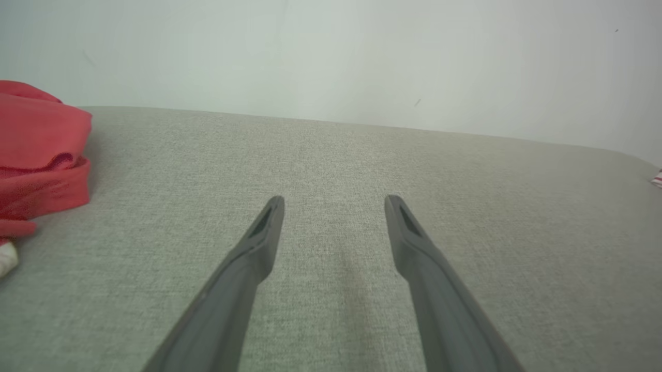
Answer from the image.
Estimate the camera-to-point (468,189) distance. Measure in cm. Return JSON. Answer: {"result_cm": 22.2}
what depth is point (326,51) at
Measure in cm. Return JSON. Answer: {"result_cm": 42.7}
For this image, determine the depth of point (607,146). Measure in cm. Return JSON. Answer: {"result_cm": 62.6}
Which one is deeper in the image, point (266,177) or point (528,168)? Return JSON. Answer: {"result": "point (528,168)"}
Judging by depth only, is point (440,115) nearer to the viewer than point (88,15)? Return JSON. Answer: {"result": false}
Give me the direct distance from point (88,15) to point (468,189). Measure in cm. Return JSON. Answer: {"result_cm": 57.8}
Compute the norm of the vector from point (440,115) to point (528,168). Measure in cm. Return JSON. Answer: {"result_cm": 28.0}
